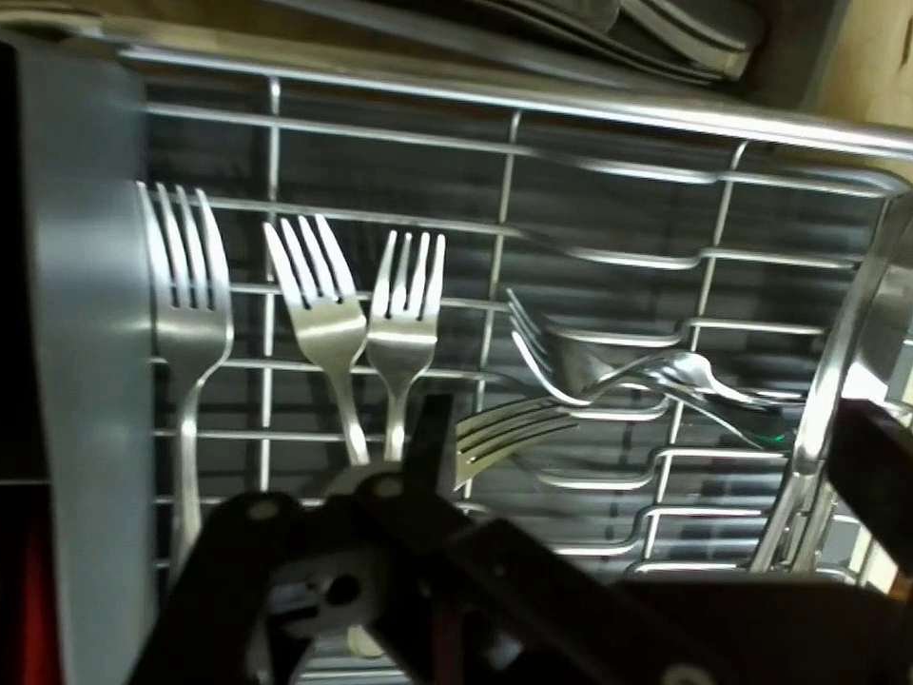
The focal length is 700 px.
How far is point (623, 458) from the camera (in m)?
0.327
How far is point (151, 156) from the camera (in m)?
0.245
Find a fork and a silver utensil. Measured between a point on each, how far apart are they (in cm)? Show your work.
Fork: at (327, 317), depth ≈ 27.3 cm
Silver utensil: at (403, 317), depth ≈ 28.0 cm
Offset across the image ≈ 2.9 cm
Depth offset = 28.0 - 27.3 = 0.7 cm
Total distance = √(offset across the image² + depth offset²) = √(2.9² + 0.7²) = 3.0 cm
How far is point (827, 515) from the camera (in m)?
0.333
